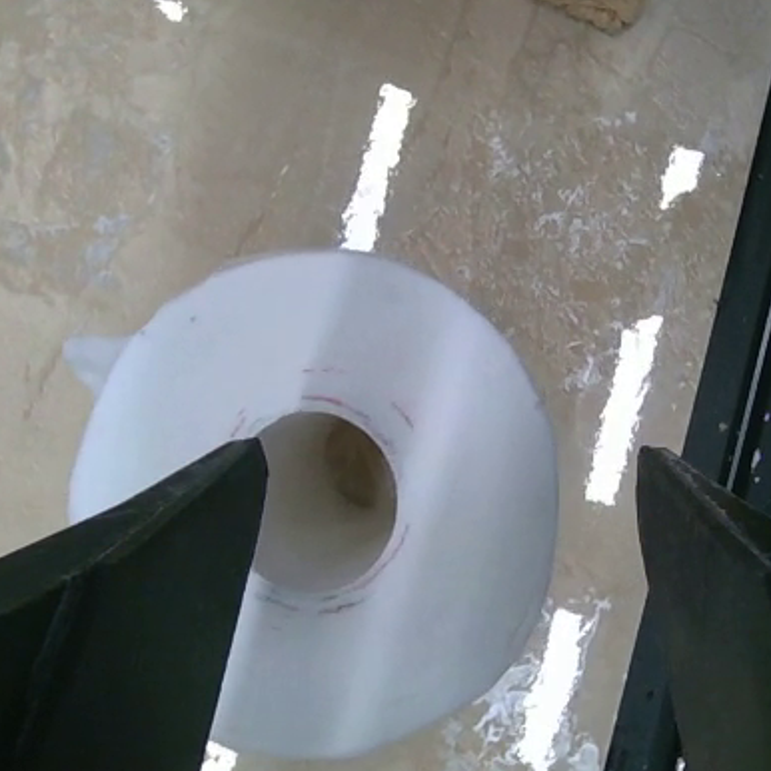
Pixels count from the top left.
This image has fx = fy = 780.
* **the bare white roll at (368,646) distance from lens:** 167 millimeters
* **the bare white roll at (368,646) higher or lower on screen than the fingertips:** lower
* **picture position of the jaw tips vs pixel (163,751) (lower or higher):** higher
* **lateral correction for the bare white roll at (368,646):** left: 18 millimeters
